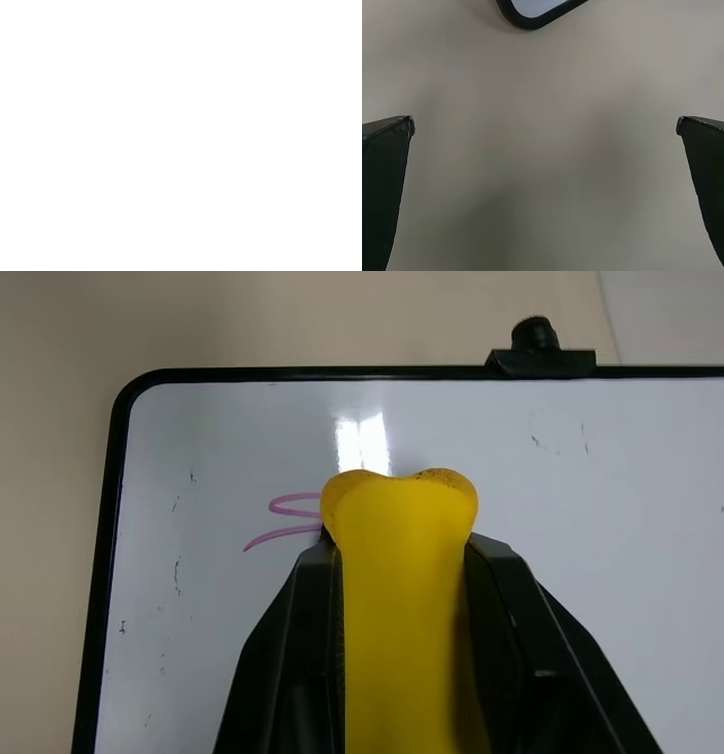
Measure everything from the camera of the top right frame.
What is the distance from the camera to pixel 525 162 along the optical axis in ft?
0.486

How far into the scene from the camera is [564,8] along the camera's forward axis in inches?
7.08

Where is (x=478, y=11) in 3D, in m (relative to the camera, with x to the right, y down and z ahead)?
(-0.029, -0.056, 0.176)

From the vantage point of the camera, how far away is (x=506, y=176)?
14.4 cm

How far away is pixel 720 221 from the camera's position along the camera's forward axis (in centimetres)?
8.9

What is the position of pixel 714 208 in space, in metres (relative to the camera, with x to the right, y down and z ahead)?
(0.037, 0.016, 0.091)

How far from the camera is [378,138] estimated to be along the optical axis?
0.254ft

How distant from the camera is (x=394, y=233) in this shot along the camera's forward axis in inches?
3.43

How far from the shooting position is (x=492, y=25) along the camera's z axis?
0.176 m

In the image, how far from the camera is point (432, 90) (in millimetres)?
155

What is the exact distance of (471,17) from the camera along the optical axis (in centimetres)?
17.4
